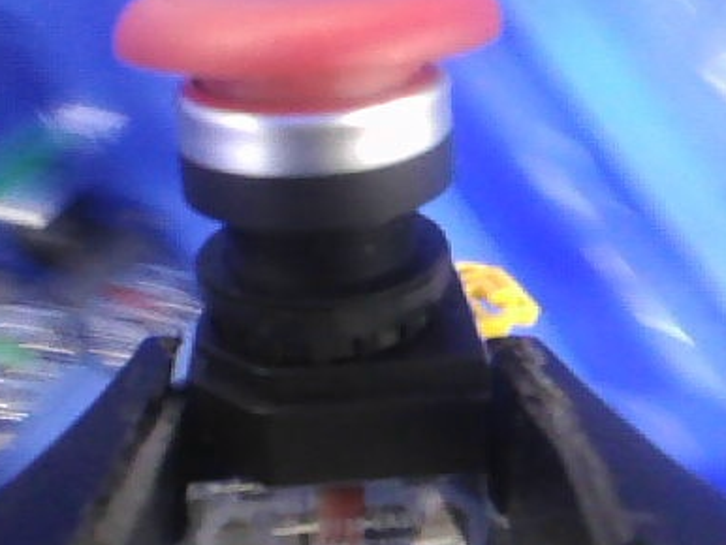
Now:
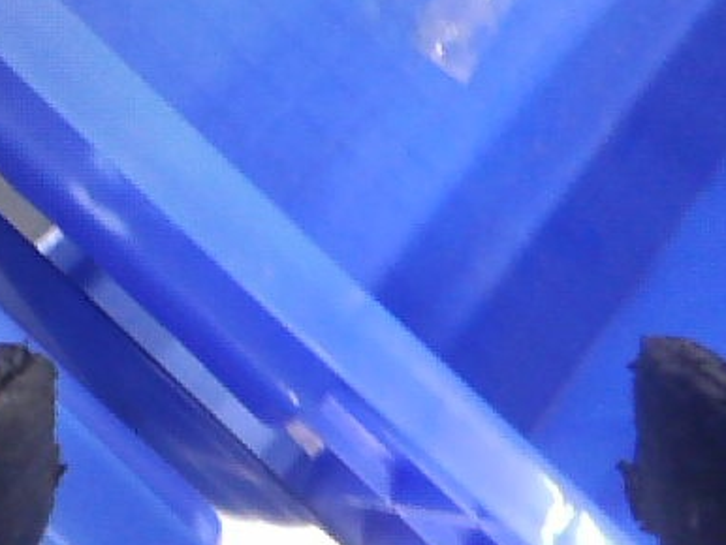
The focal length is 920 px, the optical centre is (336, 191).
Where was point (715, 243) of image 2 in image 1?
out of view
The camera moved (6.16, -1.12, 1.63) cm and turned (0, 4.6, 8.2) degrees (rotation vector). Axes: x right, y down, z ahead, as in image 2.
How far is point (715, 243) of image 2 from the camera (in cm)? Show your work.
Same point in image 1: out of view, so can't triangulate
Depth by eye ~ 35.8 cm
